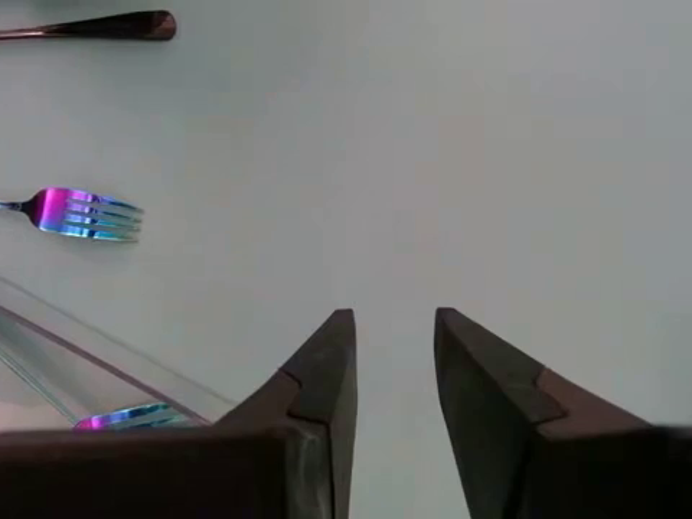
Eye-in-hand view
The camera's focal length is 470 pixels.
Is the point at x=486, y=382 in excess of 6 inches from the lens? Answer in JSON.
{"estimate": false}
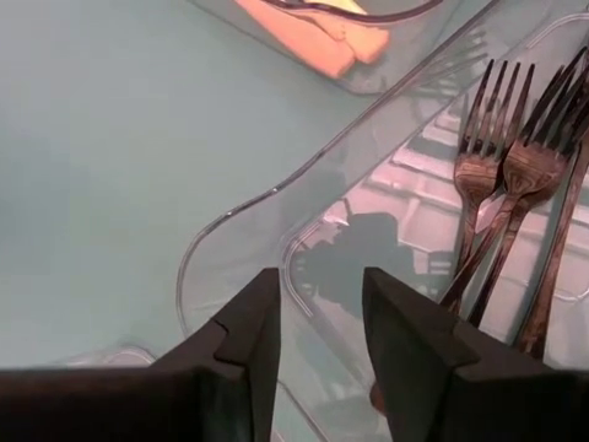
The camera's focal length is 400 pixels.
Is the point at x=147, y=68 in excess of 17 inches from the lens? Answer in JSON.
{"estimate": false}
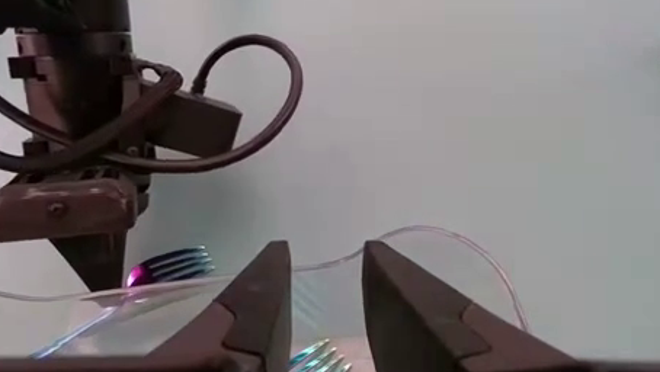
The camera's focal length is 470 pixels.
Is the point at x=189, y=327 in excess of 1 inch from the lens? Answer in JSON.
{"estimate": true}
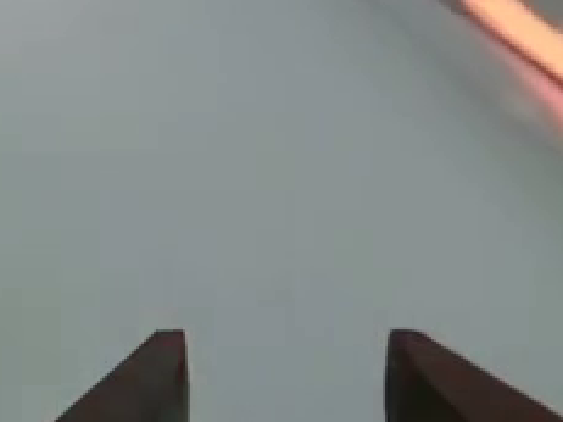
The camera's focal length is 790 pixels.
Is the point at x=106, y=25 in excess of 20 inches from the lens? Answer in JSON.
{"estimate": false}
